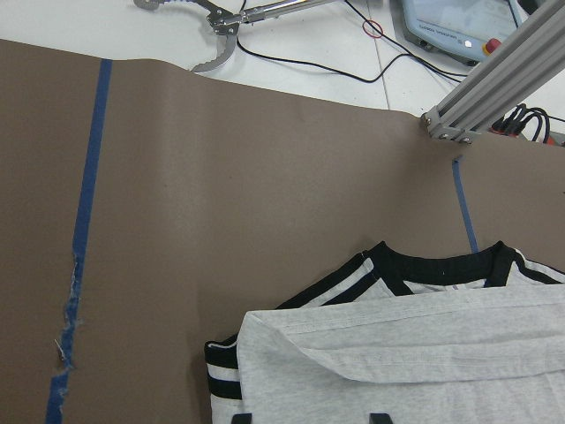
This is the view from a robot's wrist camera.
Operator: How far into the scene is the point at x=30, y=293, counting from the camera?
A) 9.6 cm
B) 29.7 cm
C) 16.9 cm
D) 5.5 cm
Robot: B)
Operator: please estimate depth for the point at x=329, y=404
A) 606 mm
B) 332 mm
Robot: B)
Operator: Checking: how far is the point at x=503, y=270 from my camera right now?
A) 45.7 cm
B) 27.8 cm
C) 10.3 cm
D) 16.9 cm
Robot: A)
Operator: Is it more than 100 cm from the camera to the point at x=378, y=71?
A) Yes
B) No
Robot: B)
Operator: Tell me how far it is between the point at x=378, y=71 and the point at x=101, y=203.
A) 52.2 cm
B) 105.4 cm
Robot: A)
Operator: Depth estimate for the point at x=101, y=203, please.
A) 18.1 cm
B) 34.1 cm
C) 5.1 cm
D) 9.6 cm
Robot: B)
